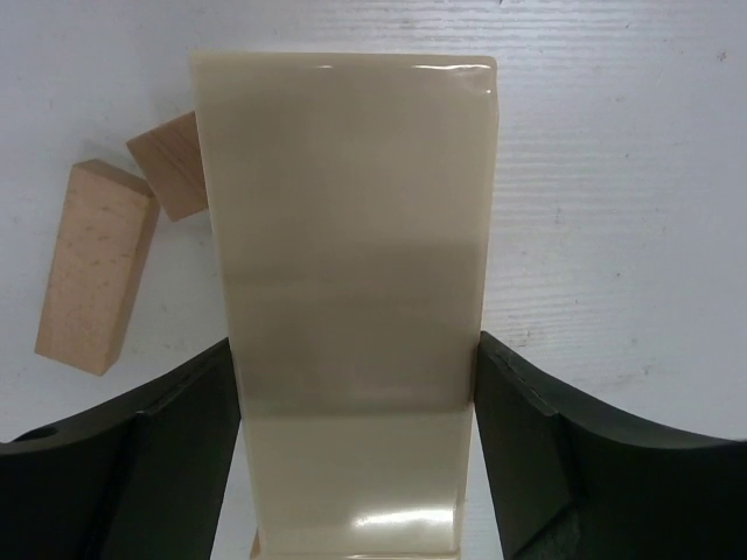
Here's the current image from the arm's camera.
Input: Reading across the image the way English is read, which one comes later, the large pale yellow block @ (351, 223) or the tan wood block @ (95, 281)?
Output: The large pale yellow block.
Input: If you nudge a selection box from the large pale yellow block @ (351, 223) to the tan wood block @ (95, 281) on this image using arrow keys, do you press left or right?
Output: Left.
